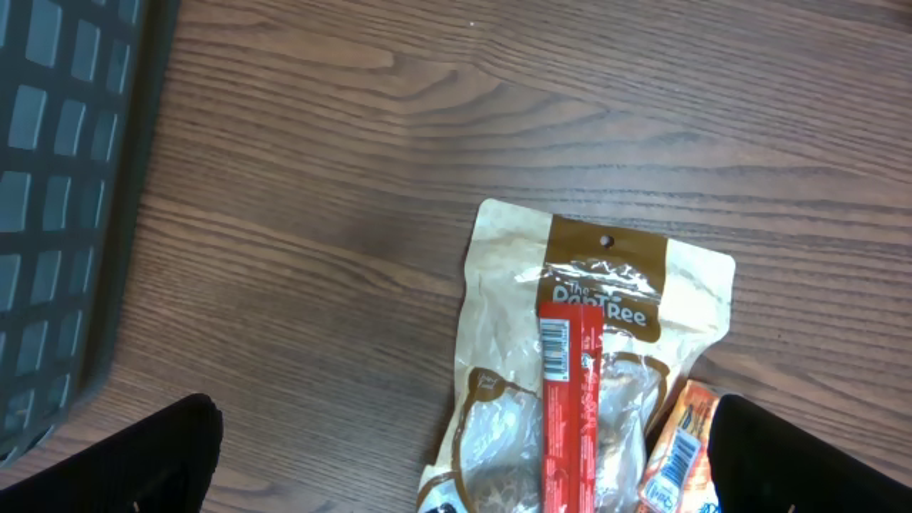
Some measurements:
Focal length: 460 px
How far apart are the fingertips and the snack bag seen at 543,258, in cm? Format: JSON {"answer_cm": 18.0}
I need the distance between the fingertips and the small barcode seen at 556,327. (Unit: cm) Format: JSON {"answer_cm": 16.3}
